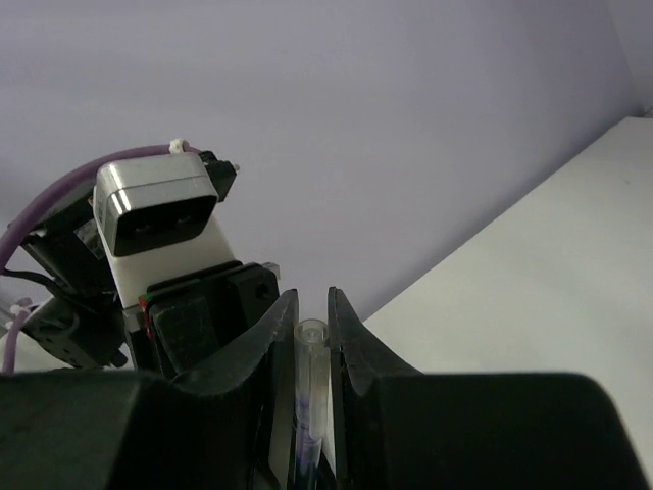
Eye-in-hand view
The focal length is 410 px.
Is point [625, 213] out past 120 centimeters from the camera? no
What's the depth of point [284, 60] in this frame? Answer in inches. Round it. 23 inches
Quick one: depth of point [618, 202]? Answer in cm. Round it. 55 centimeters
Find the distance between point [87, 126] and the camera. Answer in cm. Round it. 57 centimeters
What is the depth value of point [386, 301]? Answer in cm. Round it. 77 centimeters
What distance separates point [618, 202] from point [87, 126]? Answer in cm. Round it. 75 centimeters
